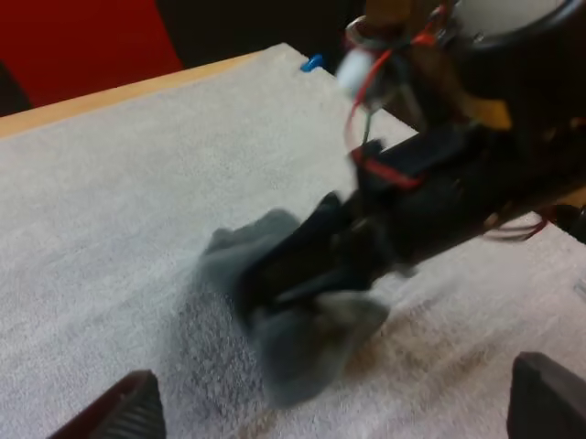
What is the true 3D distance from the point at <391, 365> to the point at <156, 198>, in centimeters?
approx. 28.4 cm
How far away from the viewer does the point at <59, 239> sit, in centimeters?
approx. 51.0 cm
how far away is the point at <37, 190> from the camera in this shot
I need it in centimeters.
approx. 54.4 cm
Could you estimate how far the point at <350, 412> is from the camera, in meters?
approx. 0.445 m
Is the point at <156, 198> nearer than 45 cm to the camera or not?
no
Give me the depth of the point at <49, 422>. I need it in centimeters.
approx. 39.7 cm
